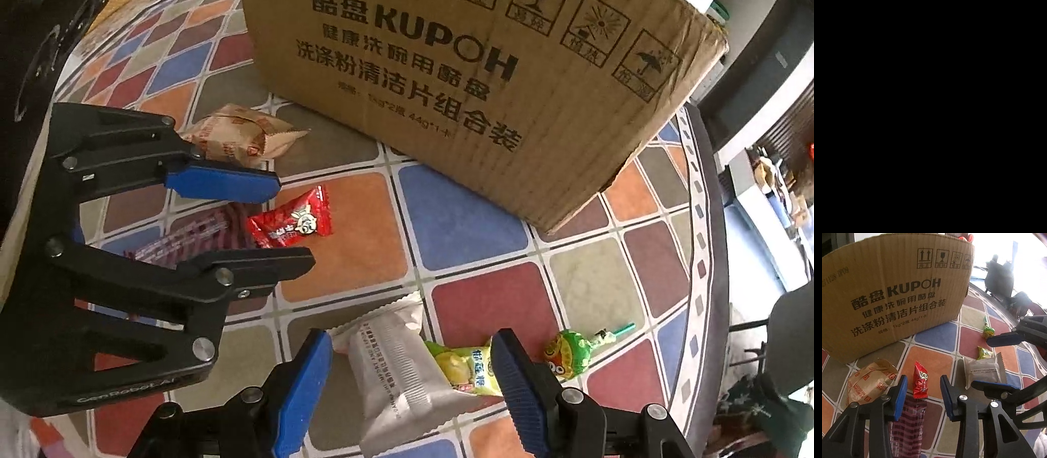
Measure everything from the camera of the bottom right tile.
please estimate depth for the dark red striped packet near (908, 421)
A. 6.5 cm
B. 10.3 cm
B
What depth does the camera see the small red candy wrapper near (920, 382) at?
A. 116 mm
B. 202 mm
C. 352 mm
A
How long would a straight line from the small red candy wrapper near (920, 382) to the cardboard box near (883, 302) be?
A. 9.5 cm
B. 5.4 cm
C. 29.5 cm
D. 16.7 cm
A
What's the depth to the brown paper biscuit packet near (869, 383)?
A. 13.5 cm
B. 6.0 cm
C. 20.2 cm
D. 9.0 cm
D
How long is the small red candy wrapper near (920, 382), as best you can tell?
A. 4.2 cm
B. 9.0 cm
A
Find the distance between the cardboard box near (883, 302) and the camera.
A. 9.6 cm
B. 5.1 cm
A
